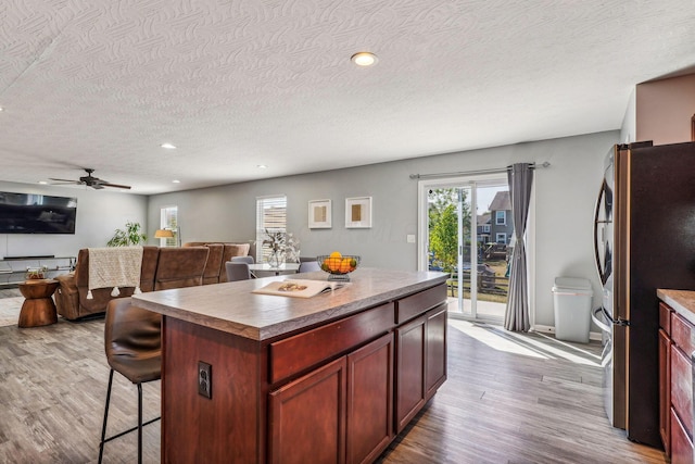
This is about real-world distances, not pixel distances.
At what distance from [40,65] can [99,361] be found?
2.46 meters

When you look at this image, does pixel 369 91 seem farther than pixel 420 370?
Yes

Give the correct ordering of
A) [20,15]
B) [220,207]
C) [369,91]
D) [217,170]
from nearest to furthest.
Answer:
[20,15] → [369,91] → [217,170] → [220,207]

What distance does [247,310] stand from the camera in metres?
1.34

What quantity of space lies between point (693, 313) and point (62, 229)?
35.2 ft

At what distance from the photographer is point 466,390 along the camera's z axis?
2668 millimetres

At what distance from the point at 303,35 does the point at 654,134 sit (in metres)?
2.69

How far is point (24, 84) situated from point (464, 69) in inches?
130

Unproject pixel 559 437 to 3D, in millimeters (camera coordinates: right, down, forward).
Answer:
(1248, 1206, 2061)

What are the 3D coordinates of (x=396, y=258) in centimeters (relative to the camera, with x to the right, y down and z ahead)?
(76, 40, 540)

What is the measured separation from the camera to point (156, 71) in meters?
2.49

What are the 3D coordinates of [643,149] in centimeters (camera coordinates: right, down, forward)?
(165, -46, 196)

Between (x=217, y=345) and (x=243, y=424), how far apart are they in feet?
0.91

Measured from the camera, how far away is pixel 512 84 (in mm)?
2713

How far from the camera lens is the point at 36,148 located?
4.68m

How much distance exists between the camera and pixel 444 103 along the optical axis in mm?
3113

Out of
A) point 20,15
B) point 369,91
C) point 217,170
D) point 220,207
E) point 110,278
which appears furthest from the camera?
point 220,207

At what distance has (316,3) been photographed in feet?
5.82

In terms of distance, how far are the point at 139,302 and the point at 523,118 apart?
11.9 ft

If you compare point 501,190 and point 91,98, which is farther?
point 501,190

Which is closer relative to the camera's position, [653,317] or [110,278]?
[653,317]

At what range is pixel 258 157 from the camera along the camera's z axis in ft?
17.1

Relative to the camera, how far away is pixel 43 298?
4469 mm
